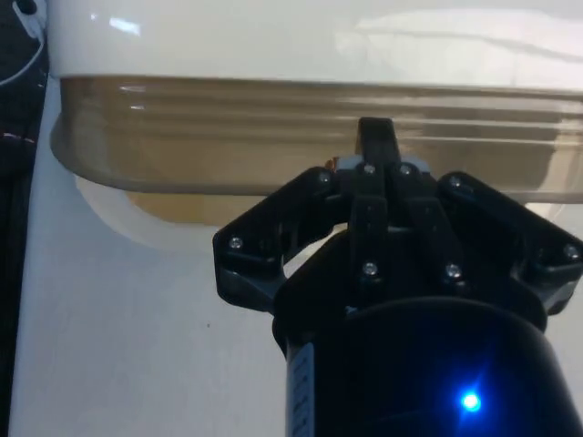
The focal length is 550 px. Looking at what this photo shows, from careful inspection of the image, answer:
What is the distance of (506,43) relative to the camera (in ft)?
0.796

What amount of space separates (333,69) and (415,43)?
0.037 m

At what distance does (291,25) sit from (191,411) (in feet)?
1.542

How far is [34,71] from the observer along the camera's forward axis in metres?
1.271

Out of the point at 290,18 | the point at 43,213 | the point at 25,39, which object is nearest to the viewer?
the point at 290,18

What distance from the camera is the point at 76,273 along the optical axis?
1.829 feet

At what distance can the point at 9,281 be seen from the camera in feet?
4.299

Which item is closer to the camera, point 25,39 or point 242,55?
point 242,55

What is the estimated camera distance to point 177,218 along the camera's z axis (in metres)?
0.378

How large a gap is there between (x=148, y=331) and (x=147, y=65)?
393 mm

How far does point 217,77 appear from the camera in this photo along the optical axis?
0.772ft

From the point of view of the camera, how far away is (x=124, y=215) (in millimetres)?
379

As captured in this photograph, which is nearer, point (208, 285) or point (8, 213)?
point (208, 285)

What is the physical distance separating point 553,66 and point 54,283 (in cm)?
48.9

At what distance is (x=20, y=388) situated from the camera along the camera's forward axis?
583 millimetres

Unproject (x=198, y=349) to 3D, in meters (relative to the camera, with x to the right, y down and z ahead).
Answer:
(-0.099, 0.126, 0.579)

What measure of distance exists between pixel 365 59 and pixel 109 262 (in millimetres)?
398

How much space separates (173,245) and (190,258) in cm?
17.7

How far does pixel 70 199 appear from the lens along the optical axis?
0.541 metres

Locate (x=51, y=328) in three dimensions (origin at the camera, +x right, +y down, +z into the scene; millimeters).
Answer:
(-246, 102, 569)

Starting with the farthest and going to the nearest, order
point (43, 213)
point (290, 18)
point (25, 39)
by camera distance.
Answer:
point (25, 39)
point (43, 213)
point (290, 18)

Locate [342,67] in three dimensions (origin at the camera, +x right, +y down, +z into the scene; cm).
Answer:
(2.1, -6.9, 23.8)

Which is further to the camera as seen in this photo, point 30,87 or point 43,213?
point 30,87
